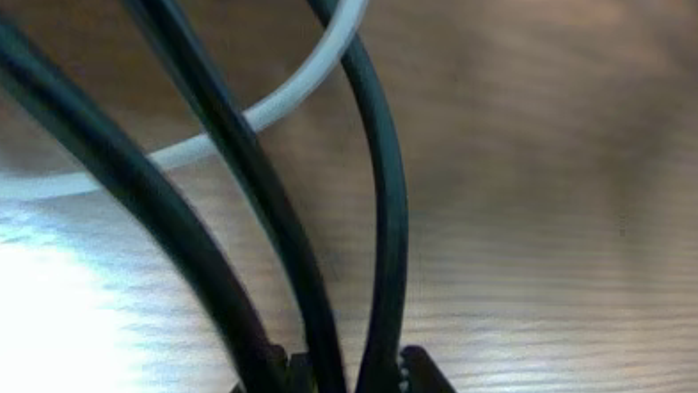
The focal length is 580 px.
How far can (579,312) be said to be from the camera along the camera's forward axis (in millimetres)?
210

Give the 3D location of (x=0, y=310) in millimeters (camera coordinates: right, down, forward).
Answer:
(-72, 23, 118)

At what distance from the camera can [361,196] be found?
150 mm

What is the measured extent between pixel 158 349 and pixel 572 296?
14.1cm

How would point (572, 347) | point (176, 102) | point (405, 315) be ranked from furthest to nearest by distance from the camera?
point (572, 347)
point (405, 315)
point (176, 102)

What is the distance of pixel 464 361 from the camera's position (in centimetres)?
19.0

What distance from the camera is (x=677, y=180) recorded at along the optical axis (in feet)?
0.695

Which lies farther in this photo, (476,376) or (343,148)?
(476,376)

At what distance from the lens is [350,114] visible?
140 millimetres

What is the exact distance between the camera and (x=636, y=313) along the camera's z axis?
0.228m

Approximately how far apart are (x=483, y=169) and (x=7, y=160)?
11.9 cm

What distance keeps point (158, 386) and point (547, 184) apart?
4.95 inches

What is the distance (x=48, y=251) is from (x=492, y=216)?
0.119 meters

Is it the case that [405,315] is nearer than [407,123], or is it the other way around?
[407,123]

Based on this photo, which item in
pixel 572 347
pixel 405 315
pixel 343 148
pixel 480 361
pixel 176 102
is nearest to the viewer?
pixel 176 102

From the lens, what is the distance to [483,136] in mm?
162

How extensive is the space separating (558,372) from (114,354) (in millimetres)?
158

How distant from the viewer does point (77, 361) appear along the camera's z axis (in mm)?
130

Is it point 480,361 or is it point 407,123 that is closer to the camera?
point 407,123

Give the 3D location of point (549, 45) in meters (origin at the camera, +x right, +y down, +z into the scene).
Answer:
(0.057, -0.043, 0.162)

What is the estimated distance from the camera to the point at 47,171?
114 mm

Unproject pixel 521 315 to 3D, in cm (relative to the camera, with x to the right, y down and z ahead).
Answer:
(5.8, 4.0, 19.6)

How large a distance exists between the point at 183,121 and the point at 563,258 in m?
0.136
